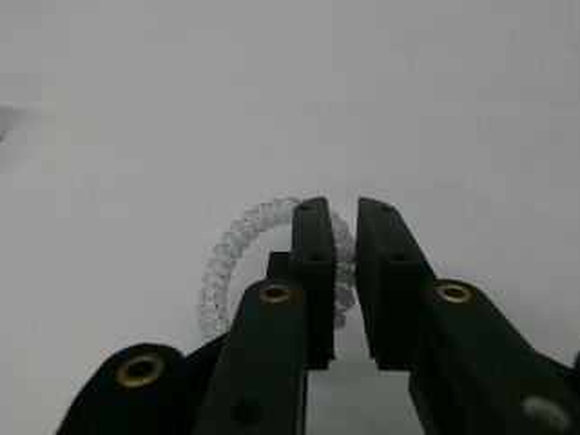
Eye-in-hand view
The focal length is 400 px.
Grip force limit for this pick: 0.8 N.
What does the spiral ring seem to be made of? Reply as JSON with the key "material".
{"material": "plastic"}

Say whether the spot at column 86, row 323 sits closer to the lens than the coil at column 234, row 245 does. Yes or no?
No

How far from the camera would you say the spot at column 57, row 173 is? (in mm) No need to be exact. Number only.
220

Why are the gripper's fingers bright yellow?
They aren't bright yellow; the fingers are black.

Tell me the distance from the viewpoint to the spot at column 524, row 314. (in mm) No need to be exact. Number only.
129

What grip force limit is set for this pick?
0.8 N

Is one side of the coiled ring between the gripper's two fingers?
Yes, one side of the ring lies between the two fingers.

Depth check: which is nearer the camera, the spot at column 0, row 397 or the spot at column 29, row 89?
spot at column 0, row 397

